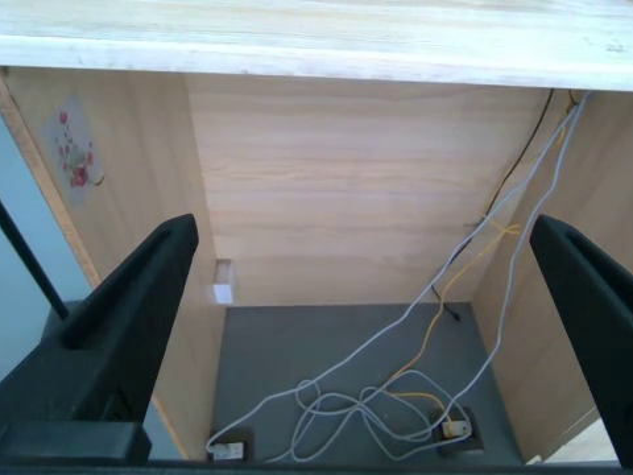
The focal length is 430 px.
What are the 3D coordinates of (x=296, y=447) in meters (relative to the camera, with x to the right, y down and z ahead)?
(-0.048, 0.527, 1.107)

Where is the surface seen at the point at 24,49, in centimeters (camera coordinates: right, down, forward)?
(-14.2, -9.2, 22.7)

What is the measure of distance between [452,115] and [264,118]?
389 millimetres

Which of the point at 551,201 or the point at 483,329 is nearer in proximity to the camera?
the point at 551,201

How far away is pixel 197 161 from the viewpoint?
941 millimetres

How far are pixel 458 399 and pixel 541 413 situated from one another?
223mm

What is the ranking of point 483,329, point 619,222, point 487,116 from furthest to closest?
1. point 483,329
2. point 487,116
3. point 619,222

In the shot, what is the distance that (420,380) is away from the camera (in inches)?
48.11

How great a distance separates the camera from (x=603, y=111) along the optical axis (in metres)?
0.827

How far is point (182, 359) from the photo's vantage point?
2.695ft

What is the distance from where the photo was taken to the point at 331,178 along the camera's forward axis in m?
1.023

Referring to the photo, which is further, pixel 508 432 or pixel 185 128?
pixel 508 432

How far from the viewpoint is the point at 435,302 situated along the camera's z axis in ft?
4.529

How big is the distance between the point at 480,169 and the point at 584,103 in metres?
0.243

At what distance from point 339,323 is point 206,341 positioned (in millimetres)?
432

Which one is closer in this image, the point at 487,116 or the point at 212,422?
the point at 487,116

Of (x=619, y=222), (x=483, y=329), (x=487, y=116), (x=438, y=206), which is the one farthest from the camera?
(x=483, y=329)

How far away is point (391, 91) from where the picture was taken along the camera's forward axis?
2.881ft

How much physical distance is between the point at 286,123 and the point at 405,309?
727 mm

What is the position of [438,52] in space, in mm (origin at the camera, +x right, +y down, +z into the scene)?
(71, -107, 255)

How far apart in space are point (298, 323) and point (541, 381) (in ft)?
2.173

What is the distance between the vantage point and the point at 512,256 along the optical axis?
1135mm

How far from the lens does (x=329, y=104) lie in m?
0.890
